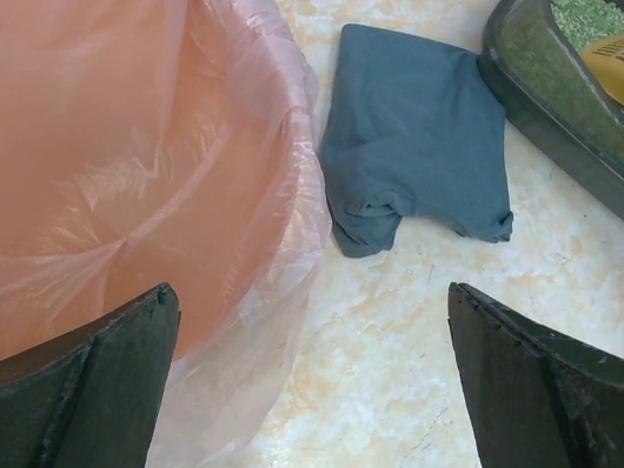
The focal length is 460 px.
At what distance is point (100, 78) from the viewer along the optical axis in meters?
0.290

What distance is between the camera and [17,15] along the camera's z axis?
0.250m

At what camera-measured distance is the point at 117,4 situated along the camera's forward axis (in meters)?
0.251

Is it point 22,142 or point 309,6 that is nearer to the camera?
point 22,142

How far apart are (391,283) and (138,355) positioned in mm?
353

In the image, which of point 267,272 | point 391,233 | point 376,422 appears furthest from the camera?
point 391,233

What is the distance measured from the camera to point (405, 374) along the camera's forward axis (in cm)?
42.2

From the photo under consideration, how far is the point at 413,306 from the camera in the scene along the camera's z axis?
44.3 centimetres

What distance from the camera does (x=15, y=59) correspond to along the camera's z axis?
26.7 cm

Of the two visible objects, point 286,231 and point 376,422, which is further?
point 376,422

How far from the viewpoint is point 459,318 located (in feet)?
0.449

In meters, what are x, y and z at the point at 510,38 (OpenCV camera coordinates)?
(0.195, -0.192, 0.450)

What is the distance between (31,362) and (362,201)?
33.0 centimetres

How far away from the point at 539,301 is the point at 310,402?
0.827ft

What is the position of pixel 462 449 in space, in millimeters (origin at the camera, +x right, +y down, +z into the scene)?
(135, 194, 409)

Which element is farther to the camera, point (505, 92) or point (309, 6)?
point (309, 6)

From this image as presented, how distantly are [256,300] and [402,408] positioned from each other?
0.289 meters

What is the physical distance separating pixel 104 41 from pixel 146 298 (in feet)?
0.689

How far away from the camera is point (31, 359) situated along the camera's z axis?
88 mm

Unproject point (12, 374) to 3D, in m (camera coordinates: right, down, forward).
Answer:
(-0.052, 0.025, 0.079)

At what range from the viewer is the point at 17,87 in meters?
0.278

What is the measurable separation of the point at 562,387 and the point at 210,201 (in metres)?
0.268

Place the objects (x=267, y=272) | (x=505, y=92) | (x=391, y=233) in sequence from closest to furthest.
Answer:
(x=267, y=272), (x=391, y=233), (x=505, y=92)
